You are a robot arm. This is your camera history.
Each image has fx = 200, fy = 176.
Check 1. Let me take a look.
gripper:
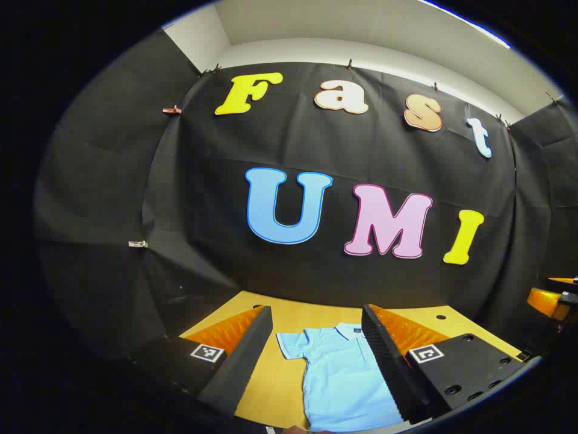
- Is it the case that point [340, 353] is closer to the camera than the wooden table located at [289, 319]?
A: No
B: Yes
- B: Yes
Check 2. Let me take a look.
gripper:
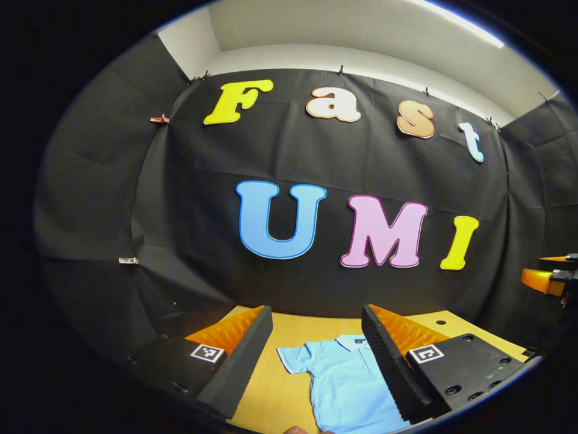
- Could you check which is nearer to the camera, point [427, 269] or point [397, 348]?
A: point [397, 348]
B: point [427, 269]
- A: point [397, 348]
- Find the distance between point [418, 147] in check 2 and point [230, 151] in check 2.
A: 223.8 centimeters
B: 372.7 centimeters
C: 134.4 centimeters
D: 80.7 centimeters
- D: 80.7 centimeters
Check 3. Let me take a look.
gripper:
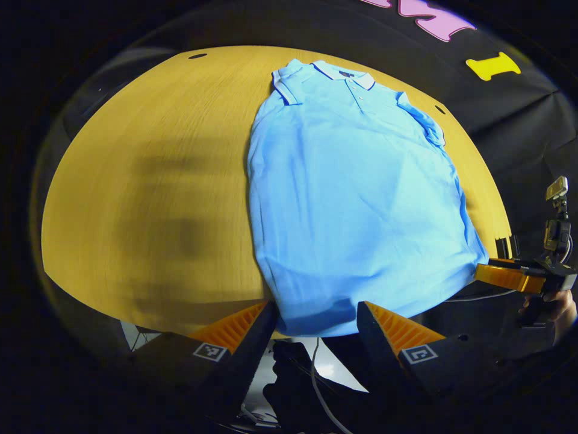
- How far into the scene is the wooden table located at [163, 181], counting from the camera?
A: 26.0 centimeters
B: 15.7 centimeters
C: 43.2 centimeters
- B: 15.7 centimeters
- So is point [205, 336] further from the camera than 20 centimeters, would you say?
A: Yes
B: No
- B: No
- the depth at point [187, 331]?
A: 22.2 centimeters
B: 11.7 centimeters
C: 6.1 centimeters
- B: 11.7 centimeters
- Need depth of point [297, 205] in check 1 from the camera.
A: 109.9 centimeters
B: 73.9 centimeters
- B: 73.9 centimeters
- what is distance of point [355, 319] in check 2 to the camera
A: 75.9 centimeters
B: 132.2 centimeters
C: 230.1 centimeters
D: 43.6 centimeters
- A: 75.9 centimeters
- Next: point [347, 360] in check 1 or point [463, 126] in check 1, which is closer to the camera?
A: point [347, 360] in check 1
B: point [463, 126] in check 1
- A: point [347, 360] in check 1
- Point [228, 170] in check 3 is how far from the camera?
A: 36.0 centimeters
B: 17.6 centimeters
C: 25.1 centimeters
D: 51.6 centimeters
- B: 17.6 centimeters
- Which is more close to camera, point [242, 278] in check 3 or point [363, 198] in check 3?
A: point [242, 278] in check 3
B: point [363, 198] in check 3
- A: point [242, 278] in check 3
